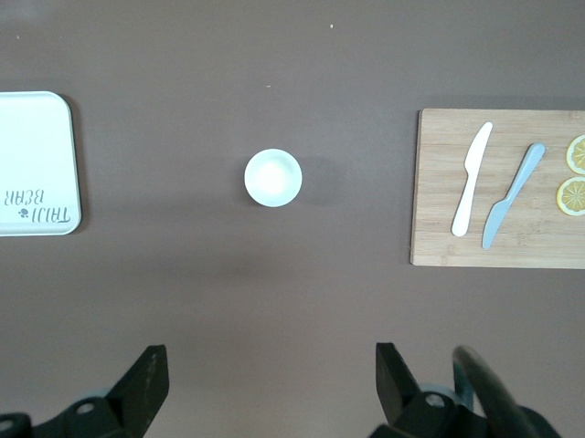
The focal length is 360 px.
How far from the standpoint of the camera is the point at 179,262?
1.871ft

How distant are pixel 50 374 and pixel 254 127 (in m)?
0.545

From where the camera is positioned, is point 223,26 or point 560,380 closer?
point 223,26

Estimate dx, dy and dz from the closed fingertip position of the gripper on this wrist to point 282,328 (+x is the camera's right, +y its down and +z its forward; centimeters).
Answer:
(-0.9, 11.9, 41.7)

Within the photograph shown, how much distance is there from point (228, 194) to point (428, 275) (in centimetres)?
34.1

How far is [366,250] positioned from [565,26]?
43.5cm

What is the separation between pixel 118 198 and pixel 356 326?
434mm

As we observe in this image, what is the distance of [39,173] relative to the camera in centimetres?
55.4

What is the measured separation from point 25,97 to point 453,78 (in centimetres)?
65.1

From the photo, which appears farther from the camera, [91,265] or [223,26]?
[91,265]

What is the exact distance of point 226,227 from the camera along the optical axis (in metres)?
0.561

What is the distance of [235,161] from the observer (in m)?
0.547

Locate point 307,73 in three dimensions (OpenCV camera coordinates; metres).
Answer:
(0.019, -0.220, 0.528)

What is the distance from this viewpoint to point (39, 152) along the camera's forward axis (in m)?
0.550

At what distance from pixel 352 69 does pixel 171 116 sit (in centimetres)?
28.3

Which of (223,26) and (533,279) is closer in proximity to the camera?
(223,26)

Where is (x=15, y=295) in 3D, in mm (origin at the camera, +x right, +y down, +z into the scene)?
(-464, 125, 584)

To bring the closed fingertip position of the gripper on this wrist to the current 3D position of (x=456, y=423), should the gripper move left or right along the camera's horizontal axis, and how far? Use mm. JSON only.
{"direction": "right", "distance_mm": 56}

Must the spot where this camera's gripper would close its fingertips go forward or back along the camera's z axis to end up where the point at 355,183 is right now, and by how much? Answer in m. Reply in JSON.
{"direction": "forward", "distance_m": 0.384}

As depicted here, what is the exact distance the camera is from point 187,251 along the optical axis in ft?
1.862

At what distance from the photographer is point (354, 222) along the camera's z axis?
0.556m

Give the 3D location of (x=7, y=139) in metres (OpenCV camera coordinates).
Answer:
(-0.449, -0.128, 0.549)

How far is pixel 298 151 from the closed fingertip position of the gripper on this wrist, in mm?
415

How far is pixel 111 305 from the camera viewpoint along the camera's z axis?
0.582 meters

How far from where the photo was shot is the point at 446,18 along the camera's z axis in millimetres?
512
